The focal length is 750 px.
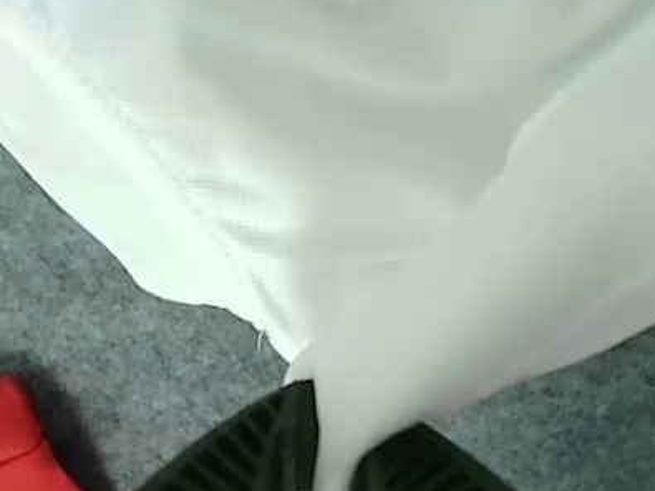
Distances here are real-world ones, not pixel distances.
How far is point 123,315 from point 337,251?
60mm

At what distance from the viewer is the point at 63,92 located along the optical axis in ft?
0.57

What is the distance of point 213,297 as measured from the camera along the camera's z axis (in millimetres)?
178

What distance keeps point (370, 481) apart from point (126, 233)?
9.6cm

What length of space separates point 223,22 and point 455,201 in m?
0.07

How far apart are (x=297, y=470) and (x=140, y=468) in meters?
0.10

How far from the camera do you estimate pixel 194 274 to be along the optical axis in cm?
17.7

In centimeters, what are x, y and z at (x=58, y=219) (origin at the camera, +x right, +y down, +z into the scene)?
(-6.3, -0.6, 18.1)

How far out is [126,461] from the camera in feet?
0.68

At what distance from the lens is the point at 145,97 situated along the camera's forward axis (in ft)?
0.57

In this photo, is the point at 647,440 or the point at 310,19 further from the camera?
the point at 647,440

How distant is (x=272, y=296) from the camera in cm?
17.0

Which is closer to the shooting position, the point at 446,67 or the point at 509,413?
the point at 446,67

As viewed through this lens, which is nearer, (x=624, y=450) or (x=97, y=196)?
(x=97, y=196)

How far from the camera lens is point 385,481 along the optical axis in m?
0.10

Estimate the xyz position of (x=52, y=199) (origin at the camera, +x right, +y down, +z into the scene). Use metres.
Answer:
(-0.064, -0.010, 0.179)

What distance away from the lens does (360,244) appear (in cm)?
16.9

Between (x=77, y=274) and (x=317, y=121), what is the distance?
2.79 inches

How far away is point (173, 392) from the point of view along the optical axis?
0.20 metres

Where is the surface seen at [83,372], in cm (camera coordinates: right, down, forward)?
(-6.3, 3.3, 19.8)

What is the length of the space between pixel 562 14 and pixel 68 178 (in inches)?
4.59
